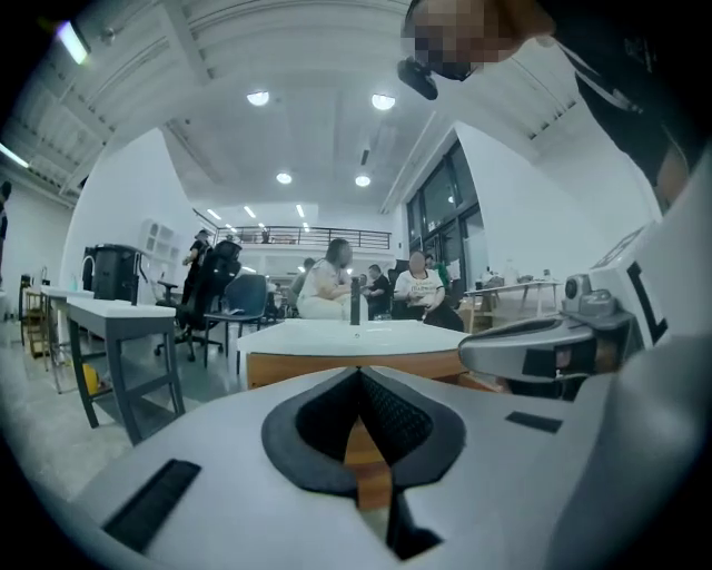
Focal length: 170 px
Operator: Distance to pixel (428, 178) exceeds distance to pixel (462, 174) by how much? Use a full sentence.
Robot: The depth gap between pixel (462, 174) and the farther pixel (428, 178) is 1.18 metres.
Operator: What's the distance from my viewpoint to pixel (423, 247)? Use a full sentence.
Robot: The distance from the camera to pixel (423, 247) is 4.82 metres.
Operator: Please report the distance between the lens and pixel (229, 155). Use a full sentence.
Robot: The range from the camera to pixel (229, 155) is 3.27 metres.
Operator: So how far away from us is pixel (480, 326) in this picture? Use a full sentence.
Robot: Seen from the camera, pixel (480, 326) lies at a depth of 2.08 metres.
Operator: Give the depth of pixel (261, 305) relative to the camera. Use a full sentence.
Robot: In camera coordinates, pixel (261, 305) has a depth of 1.34 metres.
